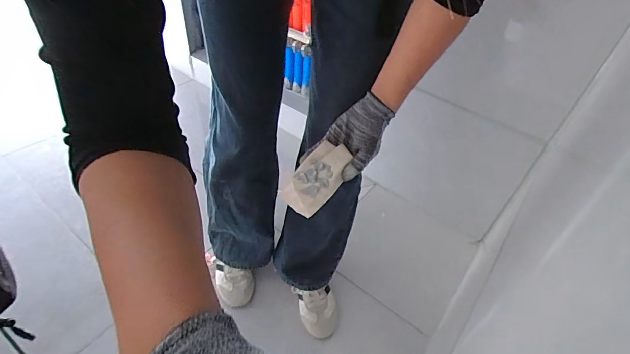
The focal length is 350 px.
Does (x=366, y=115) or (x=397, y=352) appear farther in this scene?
(x=397, y=352)

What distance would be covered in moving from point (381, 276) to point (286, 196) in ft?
2.22

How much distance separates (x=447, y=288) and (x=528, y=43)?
67.8 centimetres

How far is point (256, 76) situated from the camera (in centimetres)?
55.6

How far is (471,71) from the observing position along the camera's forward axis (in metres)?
0.86

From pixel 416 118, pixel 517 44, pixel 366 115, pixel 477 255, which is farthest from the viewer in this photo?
pixel 416 118

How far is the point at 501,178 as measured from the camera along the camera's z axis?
3.296ft

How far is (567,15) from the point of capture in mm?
707

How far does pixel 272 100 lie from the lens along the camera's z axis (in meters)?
0.60

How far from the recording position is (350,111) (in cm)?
54.8

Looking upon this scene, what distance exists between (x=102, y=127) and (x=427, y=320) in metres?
1.00

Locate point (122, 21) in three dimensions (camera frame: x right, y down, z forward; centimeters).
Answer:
(-15.9, -12.8, 29.1)

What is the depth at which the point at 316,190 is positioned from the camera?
53.4cm

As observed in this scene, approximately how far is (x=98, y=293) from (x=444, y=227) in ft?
3.50

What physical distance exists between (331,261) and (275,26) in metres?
0.54

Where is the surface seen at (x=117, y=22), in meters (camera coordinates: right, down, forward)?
(-0.161, -0.126, 0.287)

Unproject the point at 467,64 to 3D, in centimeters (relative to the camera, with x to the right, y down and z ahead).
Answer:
(37.3, -27.5, 86.1)

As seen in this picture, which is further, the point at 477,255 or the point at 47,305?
the point at 477,255

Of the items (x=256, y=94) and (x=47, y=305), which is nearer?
(x=256, y=94)

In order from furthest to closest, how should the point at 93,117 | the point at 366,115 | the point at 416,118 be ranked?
1. the point at 416,118
2. the point at 366,115
3. the point at 93,117

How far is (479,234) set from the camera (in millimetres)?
1034

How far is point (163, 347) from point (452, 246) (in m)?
1.05

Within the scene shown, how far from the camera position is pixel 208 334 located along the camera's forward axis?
0.455 feet
